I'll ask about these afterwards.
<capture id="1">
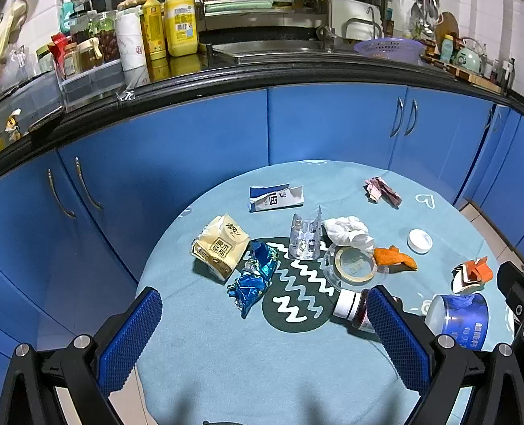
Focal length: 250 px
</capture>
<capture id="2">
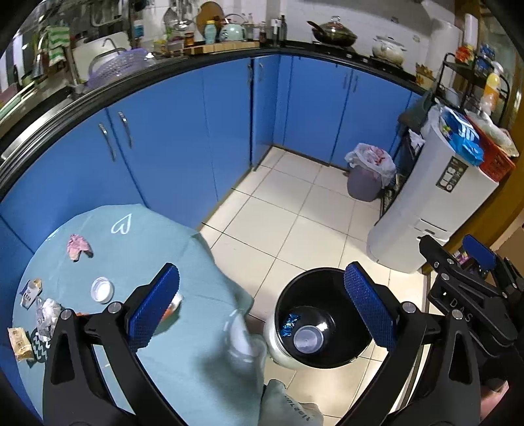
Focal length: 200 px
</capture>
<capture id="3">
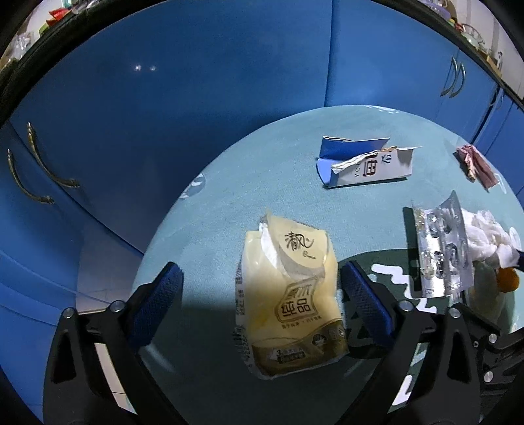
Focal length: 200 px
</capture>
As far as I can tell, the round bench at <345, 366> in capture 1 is 20.8 cm from the camera.
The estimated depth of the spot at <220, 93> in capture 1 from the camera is 36.8 cm.
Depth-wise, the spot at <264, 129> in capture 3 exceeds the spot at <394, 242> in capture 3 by 8.2 cm.
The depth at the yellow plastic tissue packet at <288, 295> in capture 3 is 8.0 cm.
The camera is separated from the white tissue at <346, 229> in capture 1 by 29.9 cm.
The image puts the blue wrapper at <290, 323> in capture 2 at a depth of 53.9 cm.
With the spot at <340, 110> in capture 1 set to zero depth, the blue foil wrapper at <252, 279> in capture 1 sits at -19.8 cm.
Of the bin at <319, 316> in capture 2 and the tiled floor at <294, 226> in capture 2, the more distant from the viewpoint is the tiled floor.
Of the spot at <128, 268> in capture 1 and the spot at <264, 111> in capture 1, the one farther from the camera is the spot at <128, 268> in capture 1.
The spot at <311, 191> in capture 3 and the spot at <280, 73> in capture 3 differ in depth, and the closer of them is the spot at <311, 191> in capture 3.
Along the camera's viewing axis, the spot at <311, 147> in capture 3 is 17.7 cm out.
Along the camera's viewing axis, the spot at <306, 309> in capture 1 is 26.1 cm out.
